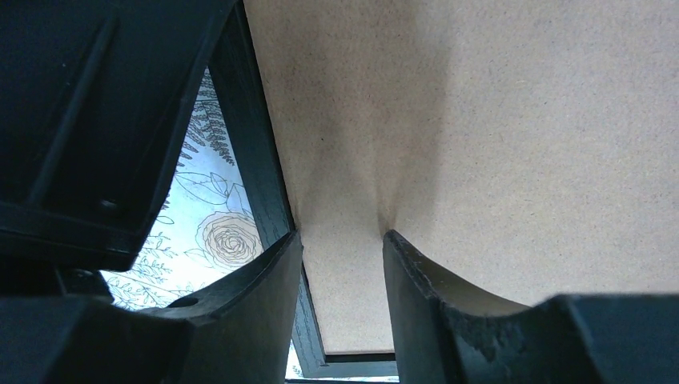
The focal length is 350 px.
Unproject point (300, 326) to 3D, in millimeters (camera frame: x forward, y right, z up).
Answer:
(191, -23, -72)

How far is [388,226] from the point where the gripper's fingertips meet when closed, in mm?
22

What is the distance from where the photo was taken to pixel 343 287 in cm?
17.5

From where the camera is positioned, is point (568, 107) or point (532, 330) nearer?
point (532, 330)

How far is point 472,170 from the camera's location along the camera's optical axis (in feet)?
0.448

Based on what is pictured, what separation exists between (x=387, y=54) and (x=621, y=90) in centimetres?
8.4

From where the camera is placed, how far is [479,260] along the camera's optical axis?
6.34 inches

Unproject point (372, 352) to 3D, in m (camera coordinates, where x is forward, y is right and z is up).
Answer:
(0.203, 0.018, -0.092)

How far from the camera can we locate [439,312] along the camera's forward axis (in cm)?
6.5

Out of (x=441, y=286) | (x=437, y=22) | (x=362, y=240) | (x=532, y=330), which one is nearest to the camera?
(x=532, y=330)

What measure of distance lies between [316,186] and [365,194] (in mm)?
21

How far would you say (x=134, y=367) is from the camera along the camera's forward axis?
1.55 inches

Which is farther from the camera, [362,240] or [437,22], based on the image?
[362,240]

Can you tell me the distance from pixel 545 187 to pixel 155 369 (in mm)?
145

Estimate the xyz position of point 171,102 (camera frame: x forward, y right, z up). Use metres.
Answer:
(0.088, -0.044, 0.024)

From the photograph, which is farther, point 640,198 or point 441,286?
point 640,198

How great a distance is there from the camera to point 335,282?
0.568 ft

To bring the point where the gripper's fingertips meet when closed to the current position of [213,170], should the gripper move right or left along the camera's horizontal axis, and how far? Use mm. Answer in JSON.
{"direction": "left", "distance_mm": 57}

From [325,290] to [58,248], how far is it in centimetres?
12.2

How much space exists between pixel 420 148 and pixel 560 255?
0.285 feet

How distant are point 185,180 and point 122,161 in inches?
3.06

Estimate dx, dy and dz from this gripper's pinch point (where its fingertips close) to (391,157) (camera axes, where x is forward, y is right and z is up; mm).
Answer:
(-15, 20, 33)

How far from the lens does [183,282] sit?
0.190m

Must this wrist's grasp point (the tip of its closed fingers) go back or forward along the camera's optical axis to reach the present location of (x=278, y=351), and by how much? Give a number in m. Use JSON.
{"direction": "back", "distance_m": 0.048}

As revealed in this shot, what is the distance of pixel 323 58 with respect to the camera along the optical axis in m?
0.116

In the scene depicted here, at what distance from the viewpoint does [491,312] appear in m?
0.064

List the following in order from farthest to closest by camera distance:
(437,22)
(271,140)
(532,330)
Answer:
1. (271,140)
2. (437,22)
3. (532,330)
